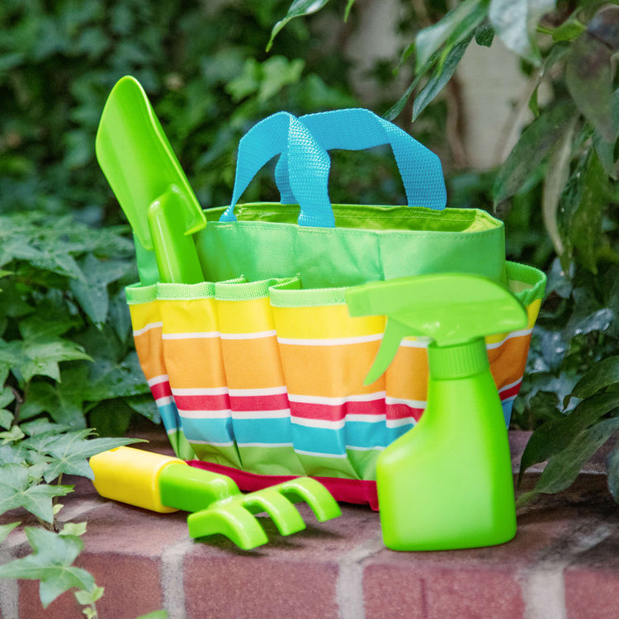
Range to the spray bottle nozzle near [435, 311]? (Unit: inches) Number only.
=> 29.0
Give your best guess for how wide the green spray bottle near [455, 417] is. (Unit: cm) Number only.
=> 8.4
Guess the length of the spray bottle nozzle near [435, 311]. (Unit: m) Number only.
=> 0.104
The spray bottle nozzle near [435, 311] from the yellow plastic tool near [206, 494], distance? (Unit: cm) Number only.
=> 20.5
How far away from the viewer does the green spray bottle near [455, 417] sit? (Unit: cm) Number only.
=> 74.1
